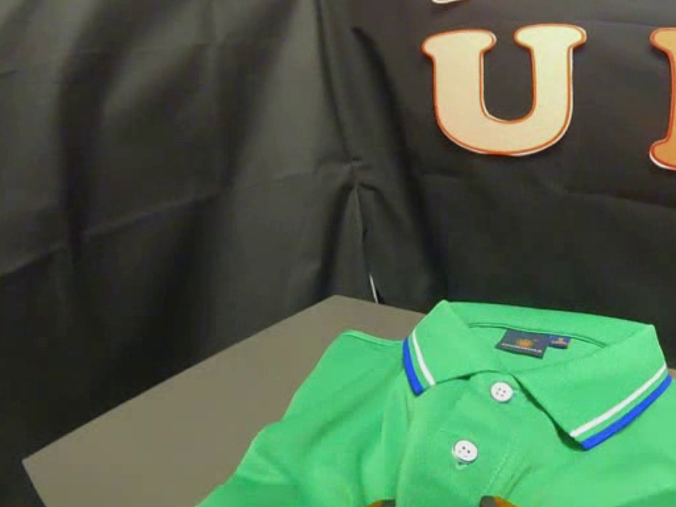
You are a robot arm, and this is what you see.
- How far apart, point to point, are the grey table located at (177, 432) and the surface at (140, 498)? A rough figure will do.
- 7 cm
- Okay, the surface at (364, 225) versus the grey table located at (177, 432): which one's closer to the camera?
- the grey table located at (177, 432)
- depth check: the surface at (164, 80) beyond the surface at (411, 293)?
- no
